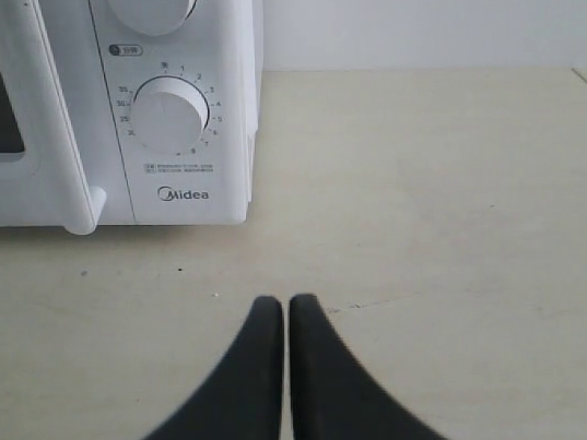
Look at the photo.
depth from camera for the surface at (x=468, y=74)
25.9 in
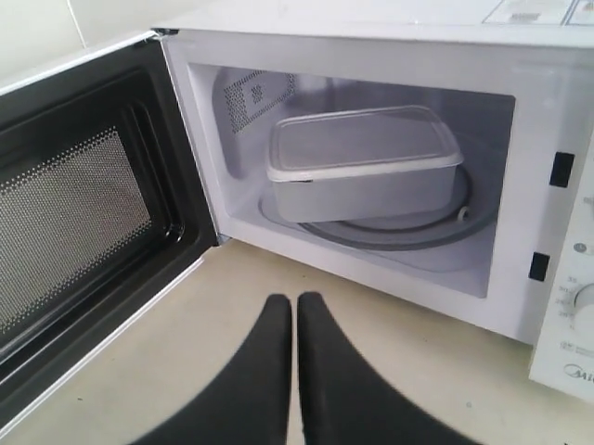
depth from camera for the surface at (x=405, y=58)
11.6 in
